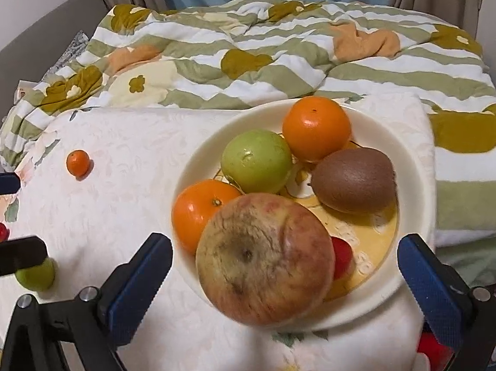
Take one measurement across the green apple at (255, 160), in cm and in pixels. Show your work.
Physical span ≈ 5.5 cm
Edge pixels: (221, 161), (292, 160)
Span in pixels = sqrt((292 - 221)^2 + (161 - 160)^2) = 71 px
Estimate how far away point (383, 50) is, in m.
0.700
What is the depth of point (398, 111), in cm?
26.5
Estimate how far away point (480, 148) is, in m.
0.338
